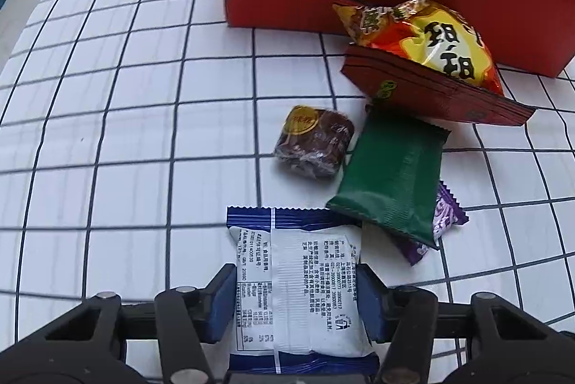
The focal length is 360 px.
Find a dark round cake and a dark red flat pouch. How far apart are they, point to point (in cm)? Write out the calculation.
Dark round cake: at (314, 142), depth ≈ 17.4 cm
Dark red flat pouch: at (434, 93), depth ≈ 17.2 cm
Difference across the image ≈ 6.8 cm
Depth difference = 17.4 - 17.2 = 0.2 cm
Distance = √(difference across the image² + depth difference²) = √(6.8² + 0.2²) = 6.8 cm
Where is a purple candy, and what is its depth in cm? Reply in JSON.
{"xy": [442, 219], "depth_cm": 17.7}
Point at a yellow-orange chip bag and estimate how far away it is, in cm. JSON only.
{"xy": [424, 43], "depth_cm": 16.7}
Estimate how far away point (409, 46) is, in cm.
16.9
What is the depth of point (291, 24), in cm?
23.8
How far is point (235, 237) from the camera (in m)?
0.17
